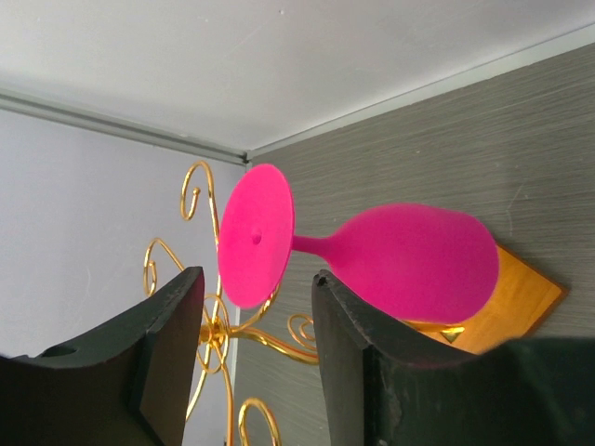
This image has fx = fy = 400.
### From the camera's point of view, is pixel [190, 124] more than 500mm away?
A. No
B. Yes
B.

### Depth to pixel [589, 231], please.
A. 626mm
B. 396mm
B.

### What's the distance from my viewpoint to the thin stem at [315, 245]?
A. 452mm
B. 235mm
C. 869mm
D. 1673mm
B.

### Pixel [520, 210] is how far from the camera?
A. 954mm
B. 2036mm
C. 447mm
C.

### What distance separates pixel [294, 185] from the camera?
A. 1600mm
B. 761mm
B.

